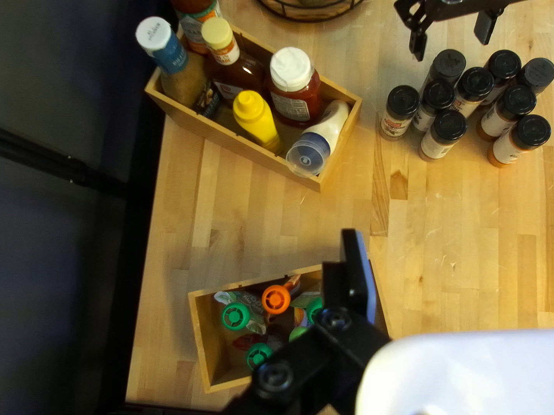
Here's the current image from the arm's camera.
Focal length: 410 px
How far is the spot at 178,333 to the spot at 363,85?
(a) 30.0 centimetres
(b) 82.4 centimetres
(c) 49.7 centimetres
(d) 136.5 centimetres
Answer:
c
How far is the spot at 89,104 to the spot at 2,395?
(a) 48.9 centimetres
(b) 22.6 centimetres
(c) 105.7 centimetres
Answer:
a
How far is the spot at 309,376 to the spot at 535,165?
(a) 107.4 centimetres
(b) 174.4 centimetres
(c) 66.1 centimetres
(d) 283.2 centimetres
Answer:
c
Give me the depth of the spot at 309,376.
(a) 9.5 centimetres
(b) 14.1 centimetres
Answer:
a
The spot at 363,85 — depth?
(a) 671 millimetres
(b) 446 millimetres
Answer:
a
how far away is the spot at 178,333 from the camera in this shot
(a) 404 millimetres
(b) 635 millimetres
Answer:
b
